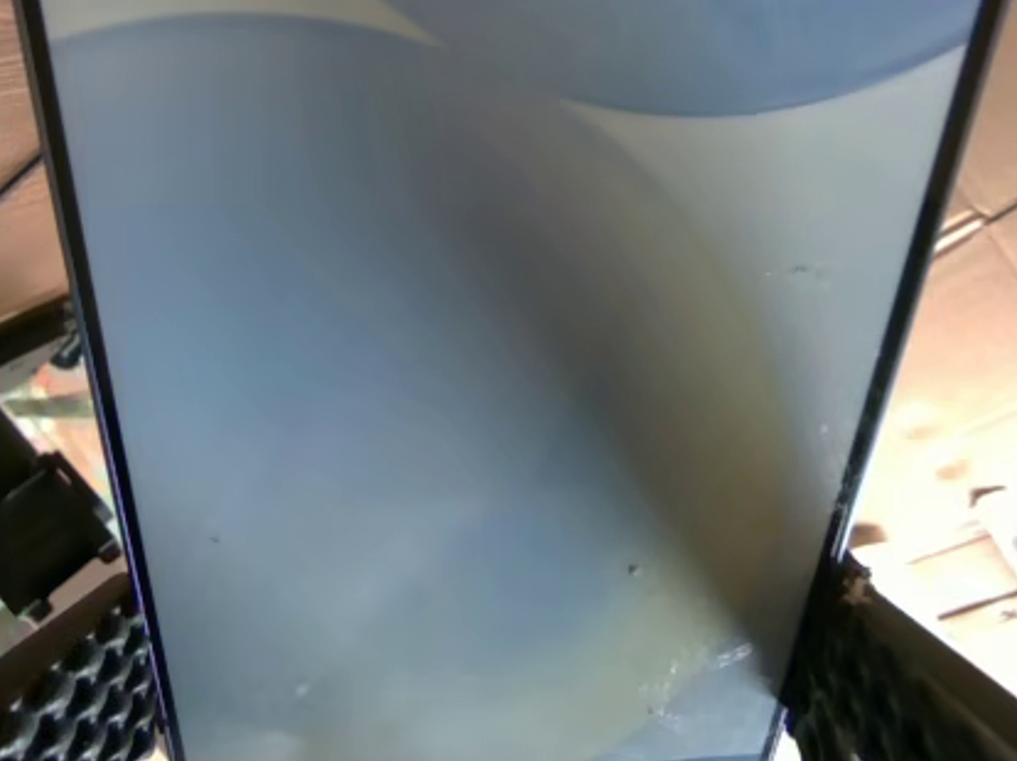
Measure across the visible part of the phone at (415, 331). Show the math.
Actual size: about 7.6 cm
Edges: (84, 331), (905, 331)
Size in pixels = 905 - 84 = 821 px
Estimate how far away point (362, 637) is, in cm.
8.8
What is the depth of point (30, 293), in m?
0.522
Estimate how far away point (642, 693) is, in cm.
9.3
